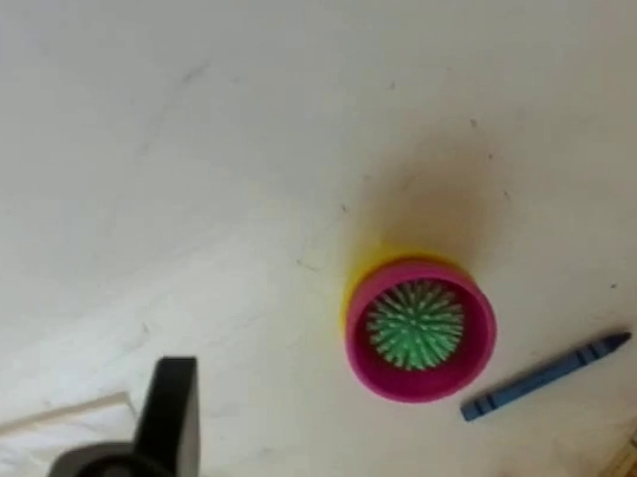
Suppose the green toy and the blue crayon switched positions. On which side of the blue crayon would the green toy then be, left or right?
right
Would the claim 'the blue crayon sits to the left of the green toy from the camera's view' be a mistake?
yes
